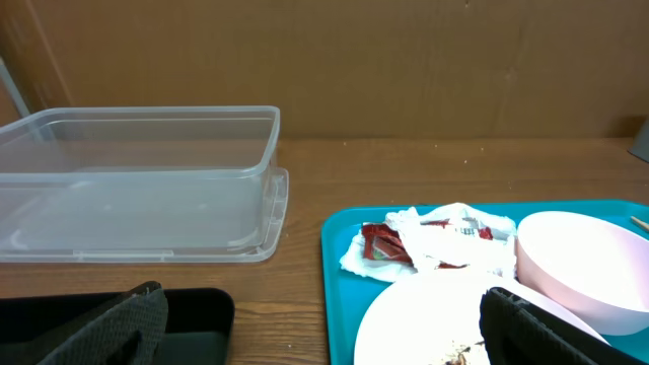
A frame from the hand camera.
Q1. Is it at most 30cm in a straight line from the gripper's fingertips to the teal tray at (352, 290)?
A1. Yes.

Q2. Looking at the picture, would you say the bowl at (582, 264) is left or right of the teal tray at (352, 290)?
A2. Right.

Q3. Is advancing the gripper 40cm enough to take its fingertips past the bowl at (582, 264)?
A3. Yes.

